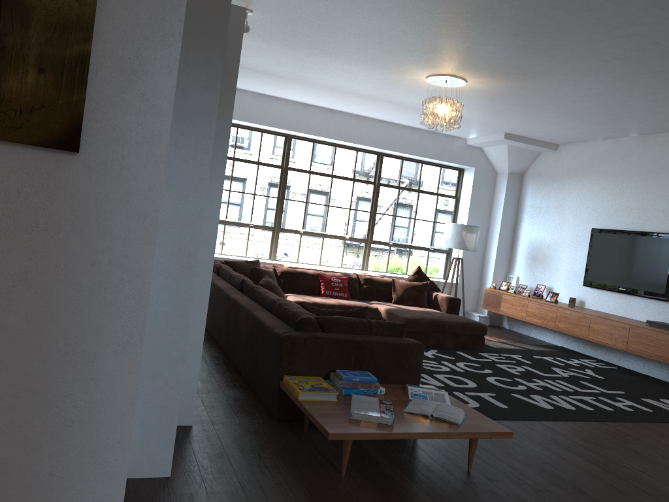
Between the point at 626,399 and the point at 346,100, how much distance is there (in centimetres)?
496

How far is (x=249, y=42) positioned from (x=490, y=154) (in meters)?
5.04

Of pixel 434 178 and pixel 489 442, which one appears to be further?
pixel 434 178

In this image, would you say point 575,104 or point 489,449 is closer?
point 489,449

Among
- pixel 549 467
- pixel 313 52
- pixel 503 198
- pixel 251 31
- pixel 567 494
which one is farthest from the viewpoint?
pixel 503 198

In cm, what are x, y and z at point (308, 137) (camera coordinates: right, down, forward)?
(-39, -172, 881)

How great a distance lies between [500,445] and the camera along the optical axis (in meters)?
3.77

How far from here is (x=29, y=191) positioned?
1247mm

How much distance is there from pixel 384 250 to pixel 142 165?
8.33 metres

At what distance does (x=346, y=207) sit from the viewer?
9.21 m

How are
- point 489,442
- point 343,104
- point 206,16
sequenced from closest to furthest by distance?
point 206,16 < point 489,442 < point 343,104

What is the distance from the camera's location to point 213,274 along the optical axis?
6488 millimetres

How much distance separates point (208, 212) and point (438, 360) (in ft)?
12.1

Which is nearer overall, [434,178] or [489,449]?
[489,449]

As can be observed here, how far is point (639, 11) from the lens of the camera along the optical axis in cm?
394

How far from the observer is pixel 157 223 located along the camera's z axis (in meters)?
1.35

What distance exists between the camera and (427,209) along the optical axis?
32.0ft

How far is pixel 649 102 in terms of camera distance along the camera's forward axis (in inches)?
237

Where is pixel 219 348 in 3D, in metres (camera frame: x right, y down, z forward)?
(-1.07, 0.90, 5.39)

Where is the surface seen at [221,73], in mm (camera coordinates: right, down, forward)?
(-513, -803, 2621)

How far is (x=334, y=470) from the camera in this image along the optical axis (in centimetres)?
302

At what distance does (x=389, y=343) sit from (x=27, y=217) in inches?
114

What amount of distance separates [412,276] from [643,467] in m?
4.67
